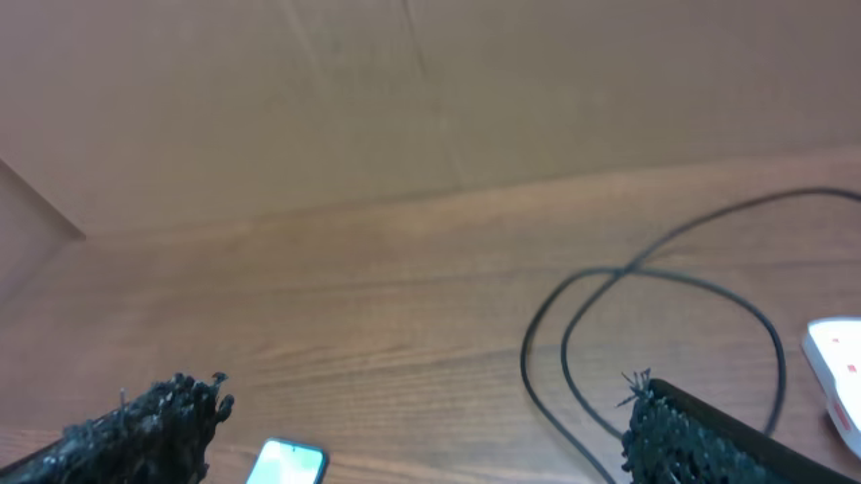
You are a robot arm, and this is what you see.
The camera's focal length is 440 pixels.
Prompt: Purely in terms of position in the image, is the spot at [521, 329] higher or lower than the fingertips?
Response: higher

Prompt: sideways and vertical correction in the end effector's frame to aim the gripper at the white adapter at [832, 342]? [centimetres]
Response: 30.6 right, 13.6 down

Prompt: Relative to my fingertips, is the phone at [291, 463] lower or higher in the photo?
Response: lower

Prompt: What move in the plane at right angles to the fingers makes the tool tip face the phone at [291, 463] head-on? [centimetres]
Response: 13.0 left, 29.3 down

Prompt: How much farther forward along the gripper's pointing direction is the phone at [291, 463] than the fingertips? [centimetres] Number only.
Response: 21.4

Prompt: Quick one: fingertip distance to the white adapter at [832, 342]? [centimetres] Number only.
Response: 38.9

